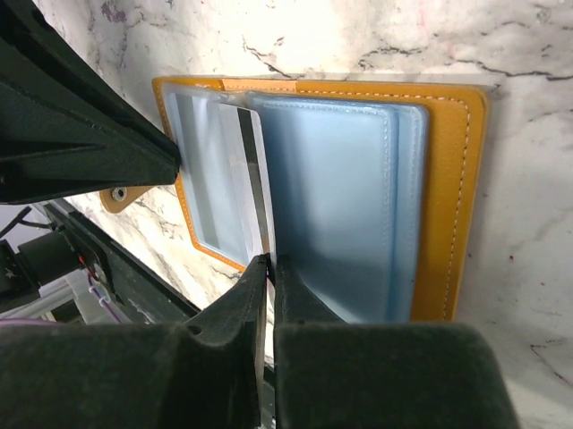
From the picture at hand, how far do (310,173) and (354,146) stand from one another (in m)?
0.022

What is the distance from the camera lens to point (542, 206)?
0.087 meters

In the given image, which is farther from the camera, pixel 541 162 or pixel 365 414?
pixel 541 162

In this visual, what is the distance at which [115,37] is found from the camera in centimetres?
18.9

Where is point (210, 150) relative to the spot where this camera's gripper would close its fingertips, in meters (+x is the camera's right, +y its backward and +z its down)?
(-0.031, -0.015, -0.051)

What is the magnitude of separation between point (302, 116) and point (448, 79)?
46mm

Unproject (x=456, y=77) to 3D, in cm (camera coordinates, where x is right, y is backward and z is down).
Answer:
(4.2, -8.7, -3.5)

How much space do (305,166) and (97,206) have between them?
1.039ft

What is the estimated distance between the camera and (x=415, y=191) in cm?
9.9

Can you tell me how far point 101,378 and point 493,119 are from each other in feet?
0.311

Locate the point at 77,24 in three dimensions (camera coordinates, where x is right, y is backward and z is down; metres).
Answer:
(-0.131, -0.214, -0.119)

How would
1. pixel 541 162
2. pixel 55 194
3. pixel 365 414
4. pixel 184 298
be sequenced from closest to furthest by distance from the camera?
pixel 365 414 → pixel 541 162 → pixel 55 194 → pixel 184 298

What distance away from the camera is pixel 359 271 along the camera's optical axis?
0.125m

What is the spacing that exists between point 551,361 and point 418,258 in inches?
1.89

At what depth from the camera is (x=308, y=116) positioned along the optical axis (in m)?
0.114

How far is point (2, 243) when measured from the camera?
17.23 inches

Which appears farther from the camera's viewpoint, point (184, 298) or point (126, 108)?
point (184, 298)

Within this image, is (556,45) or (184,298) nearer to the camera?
(556,45)

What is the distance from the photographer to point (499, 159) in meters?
0.089

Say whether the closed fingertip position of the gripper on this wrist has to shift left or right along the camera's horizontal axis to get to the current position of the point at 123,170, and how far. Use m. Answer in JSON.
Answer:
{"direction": "left", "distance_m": 0.074}

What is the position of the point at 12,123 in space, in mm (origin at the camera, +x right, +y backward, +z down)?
(-113, -141, -38)

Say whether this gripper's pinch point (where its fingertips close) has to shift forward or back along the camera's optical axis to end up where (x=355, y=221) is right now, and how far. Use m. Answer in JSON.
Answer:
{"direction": "back", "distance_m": 0.032}

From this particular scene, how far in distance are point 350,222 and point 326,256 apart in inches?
0.83

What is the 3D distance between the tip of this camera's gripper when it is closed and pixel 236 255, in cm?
4.6

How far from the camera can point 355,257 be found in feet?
0.404

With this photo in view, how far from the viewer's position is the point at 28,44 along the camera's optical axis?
141mm

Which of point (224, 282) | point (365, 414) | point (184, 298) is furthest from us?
point (184, 298)
